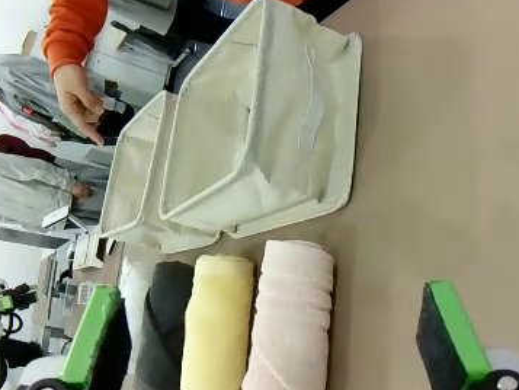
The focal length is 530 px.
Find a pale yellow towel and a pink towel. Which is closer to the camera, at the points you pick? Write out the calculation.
Pale yellow towel: at (223, 278), depth ~ 63.9 cm
Pink towel: at (285, 380), depth ~ 46.2 cm
Comparison: 46.2 < 63.9
Answer: pink towel
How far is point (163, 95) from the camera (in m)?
0.828
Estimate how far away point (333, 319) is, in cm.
51.8
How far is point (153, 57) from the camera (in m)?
3.890
